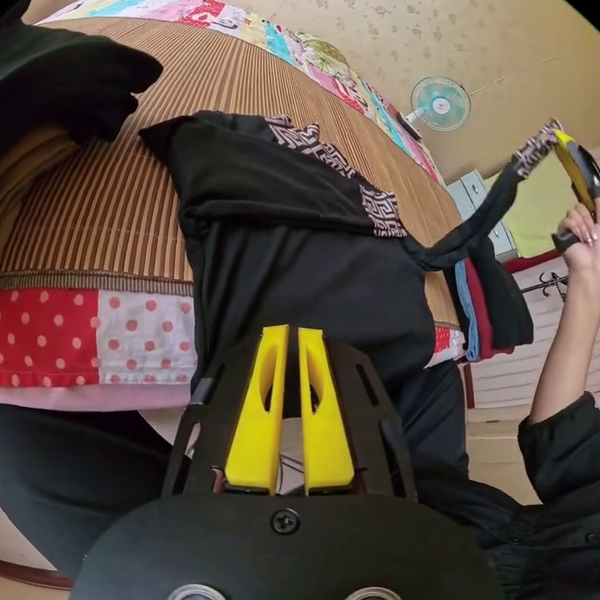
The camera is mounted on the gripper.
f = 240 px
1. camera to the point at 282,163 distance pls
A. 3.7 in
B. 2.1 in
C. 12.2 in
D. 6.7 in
C. 12.2 in
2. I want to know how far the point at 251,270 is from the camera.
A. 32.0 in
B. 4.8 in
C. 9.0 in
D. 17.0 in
C. 9.0 in
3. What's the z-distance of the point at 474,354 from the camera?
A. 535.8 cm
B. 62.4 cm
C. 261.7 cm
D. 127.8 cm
B. 62.4 cm
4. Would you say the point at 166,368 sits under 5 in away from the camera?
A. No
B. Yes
A. No
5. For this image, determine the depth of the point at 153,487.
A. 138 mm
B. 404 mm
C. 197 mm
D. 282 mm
A. 138 mm
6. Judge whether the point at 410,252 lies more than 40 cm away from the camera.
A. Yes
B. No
A. Yes
